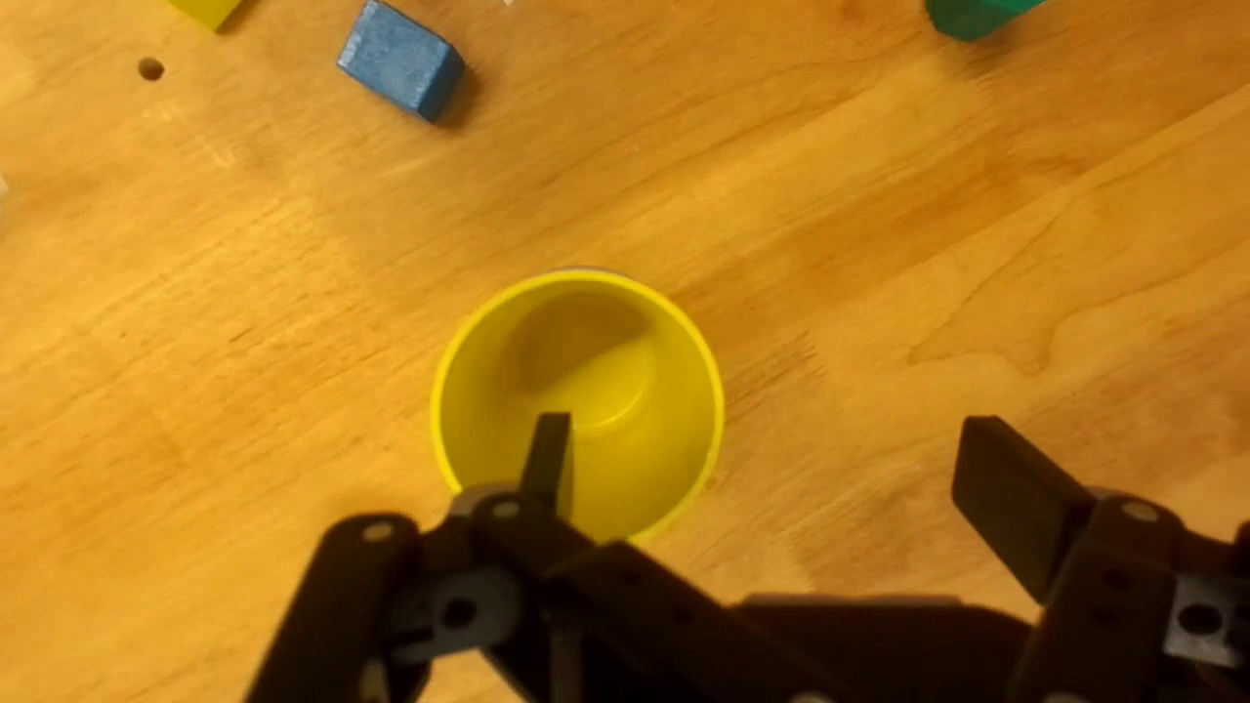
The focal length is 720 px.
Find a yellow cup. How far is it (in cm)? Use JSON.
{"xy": [579, 345], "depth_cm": 31.0}
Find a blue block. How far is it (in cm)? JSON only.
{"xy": [396, 57], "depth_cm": 26.5}
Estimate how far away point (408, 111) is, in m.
0.291
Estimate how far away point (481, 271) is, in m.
0.306
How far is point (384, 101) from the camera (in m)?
0.294
